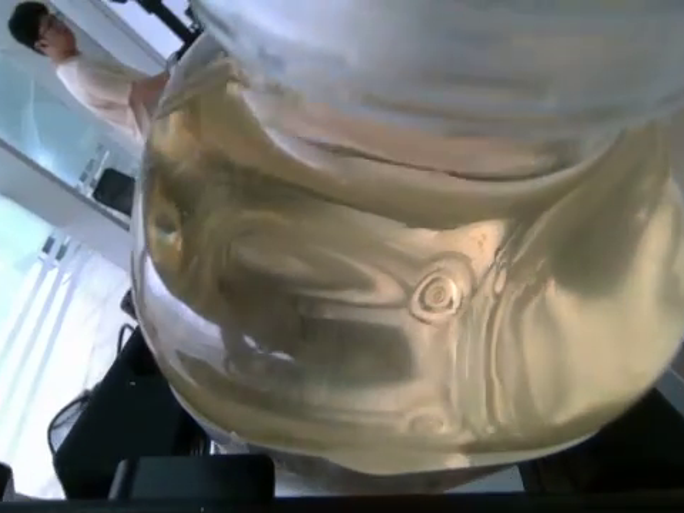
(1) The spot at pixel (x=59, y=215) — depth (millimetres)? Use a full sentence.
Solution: The estimated depth of the spot at pixel (x=59, y=215) from the camera is 2586 millimetres.
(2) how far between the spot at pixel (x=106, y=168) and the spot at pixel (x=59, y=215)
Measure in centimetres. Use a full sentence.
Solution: The spot at pixel (x=59, y=215) lies at a distance from the spot at pixel (x=106, y=168) of about 88.7 centimetres.
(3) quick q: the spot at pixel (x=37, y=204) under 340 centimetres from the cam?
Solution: yes
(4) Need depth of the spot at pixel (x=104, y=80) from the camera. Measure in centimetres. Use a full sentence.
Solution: Looking through the camera, the spot at pixel (x=104, y=80) is about 225.1 centimetres away.
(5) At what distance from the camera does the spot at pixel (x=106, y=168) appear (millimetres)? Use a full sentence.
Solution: In this image, the depth of the spot at pixel (x=106, y=168) is roughly 3357 millimetres.
